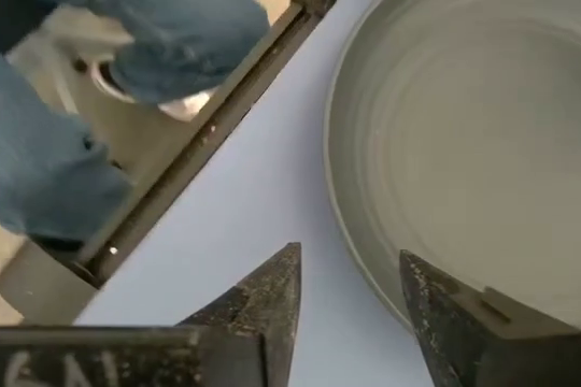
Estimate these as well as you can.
To point right at the plate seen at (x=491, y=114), the image-frame shift for the gripper is up.
Aligning the TCP with the plate requires a shift to the right.
Looking down the gripper's axis, the fingertips are behind the plate by 8cm.
